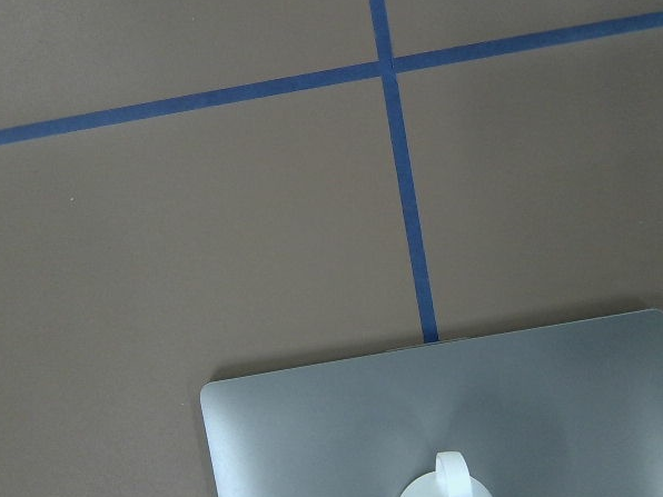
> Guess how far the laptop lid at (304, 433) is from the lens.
Roughly 0.346 metres from the viewpoint.
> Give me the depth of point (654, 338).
About 0.337 metres from the camera.
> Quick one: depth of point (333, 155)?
0.345 metres.
